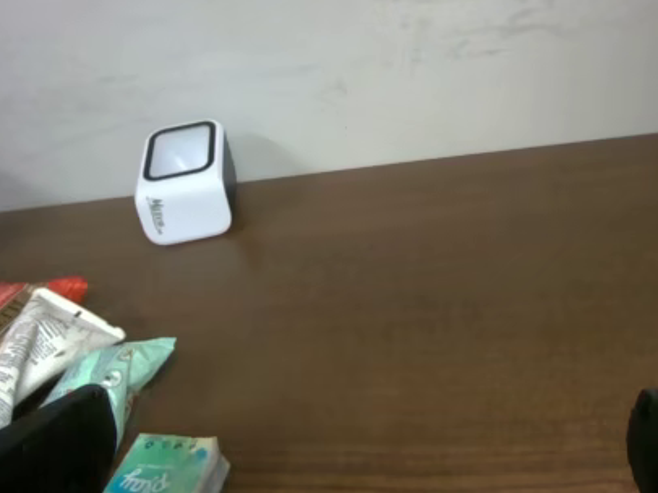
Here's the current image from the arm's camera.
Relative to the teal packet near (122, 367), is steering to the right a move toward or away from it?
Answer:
Away from
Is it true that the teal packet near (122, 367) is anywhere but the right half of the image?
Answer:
Yes
